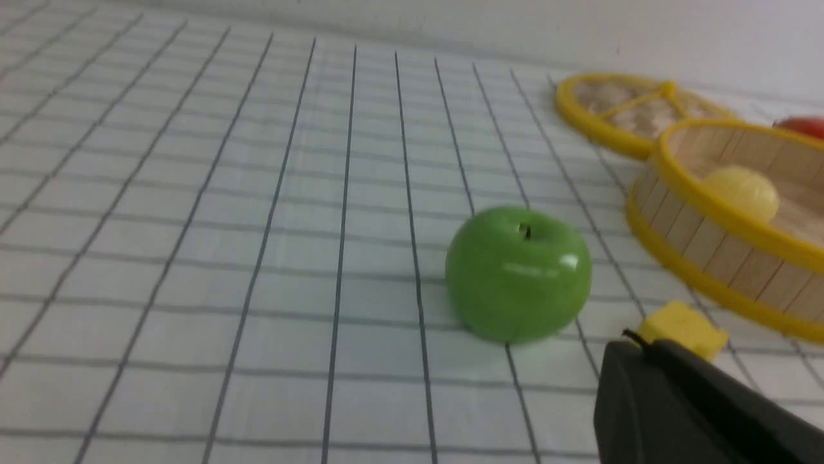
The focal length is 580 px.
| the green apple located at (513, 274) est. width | 7.6 centimetres. |
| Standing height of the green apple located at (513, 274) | 6.6 centimetres. |
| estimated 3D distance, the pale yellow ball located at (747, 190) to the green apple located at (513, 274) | 22.2 centimetres. |
